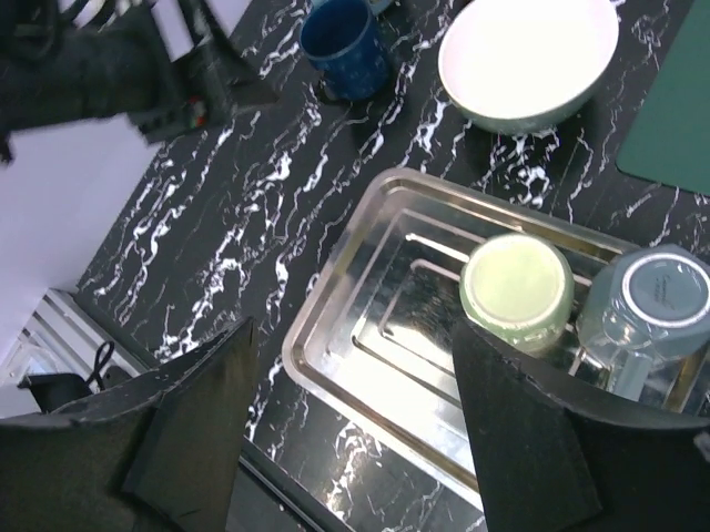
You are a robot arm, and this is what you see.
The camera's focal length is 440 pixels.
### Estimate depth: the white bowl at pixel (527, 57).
It's roughly 42.5 cm from the lens.

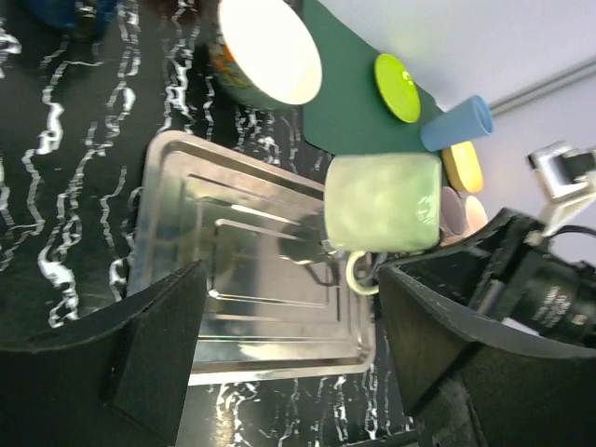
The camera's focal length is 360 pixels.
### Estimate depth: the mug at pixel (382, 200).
It's roughly 28.9 cm from the lens.

